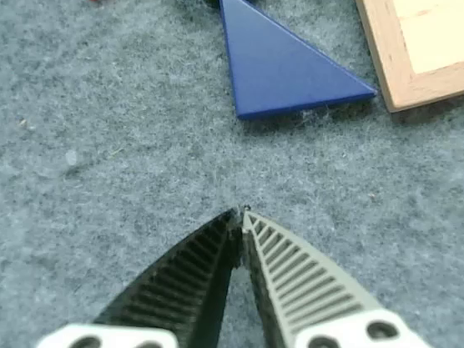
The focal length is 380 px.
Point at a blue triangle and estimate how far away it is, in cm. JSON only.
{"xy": [280, 75], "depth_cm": 12.6}
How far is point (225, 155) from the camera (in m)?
0.14
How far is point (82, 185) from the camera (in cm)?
14.1
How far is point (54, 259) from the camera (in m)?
0.14
